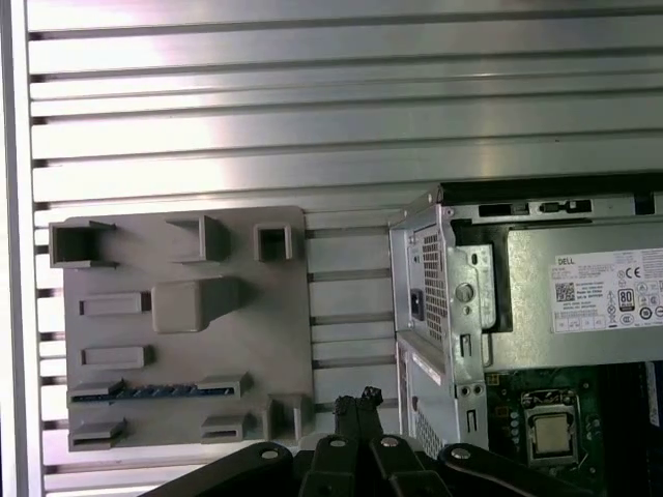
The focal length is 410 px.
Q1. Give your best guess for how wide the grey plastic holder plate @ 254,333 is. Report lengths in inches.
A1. Roughly 8.5in.

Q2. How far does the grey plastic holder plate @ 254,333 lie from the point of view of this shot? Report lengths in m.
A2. 0.367m, roughly.

